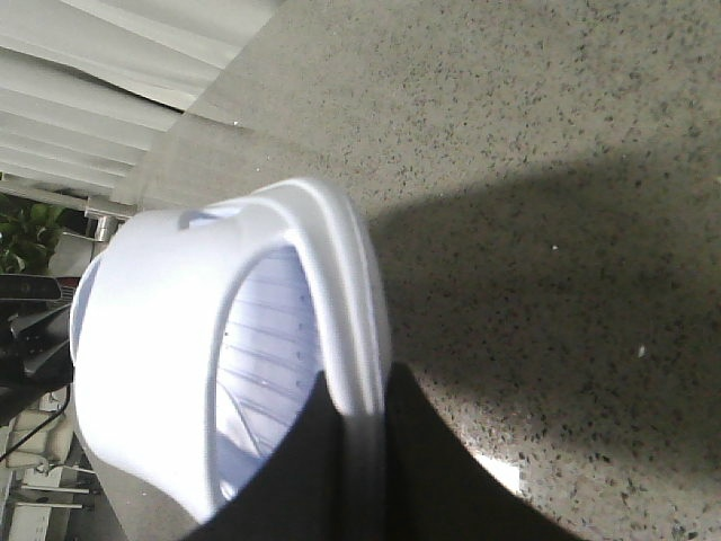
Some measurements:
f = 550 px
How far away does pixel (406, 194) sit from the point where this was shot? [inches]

13.1 in

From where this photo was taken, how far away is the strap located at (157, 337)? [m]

0.135 m

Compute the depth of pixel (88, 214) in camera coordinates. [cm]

112.6 cm

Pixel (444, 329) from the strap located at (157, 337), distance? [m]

0.170 m

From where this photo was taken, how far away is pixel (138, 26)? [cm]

69.6 cm

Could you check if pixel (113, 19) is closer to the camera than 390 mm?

no

